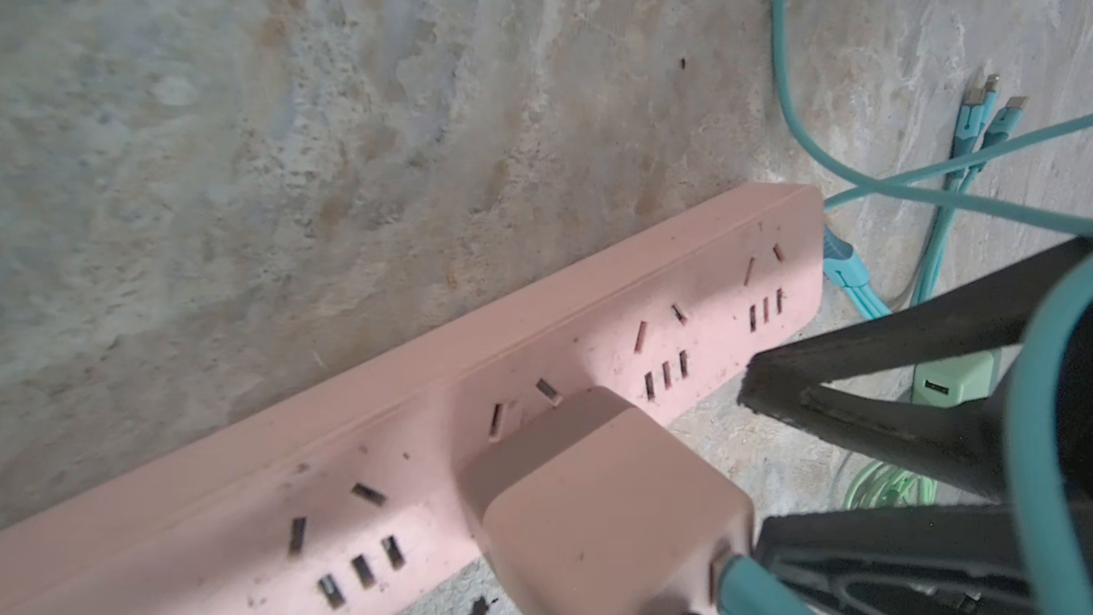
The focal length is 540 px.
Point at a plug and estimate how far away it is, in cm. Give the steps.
Pixel: (603, 517)
Edge pixels: (517, 605), (707, 464)
Span in the image = sqrt((707 - 517)^2 + (605 - 464)^2) = 237 px
Physical span ≈ 4.1 cm
Distance = focal length * physical span / span in the image = 540 * 4.1 / 237 = 9.3 cm
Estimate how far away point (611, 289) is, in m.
0.13
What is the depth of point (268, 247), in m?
0.10
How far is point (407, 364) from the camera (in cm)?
11.6
